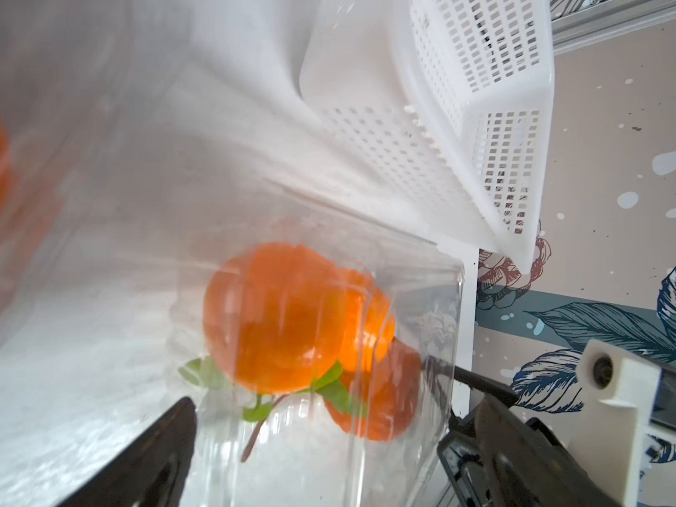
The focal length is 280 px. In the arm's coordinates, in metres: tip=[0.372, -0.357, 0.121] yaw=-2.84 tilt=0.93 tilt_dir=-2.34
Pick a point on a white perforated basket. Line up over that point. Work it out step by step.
White perforated basket: pixel (380, 76)
Spot straight below the gripper: (199, 335)
Gap right in the image ≈ 0.050 m
Gap up in the image ≈ 0.123 m
Image right, in the arm's axes = (cos(yaw), sin(yaw)) = (cos(-2.84), sin(-2.84)) = (-0.955, -0.297)
Image up, in the arm's axes = (-sin(yaw), cos(yaw)) = (0.297, -0.955)
Move = gap right × image right + gap up × image up = 0.050 × (-0.955, -0.297) + 0.123 × (0.297, -0.955) = (-0.011, -0.132) m
Goal = tip + move = (0.372, -0.357) + (-0.011, -0.132) = (0.361, -0.489) m
Distance to move = √((-0.011)² + (-0.132)²) = 0.132 m
Lined up before the move (within 0.02 m)? 0.132 ≥ 0.02, so no
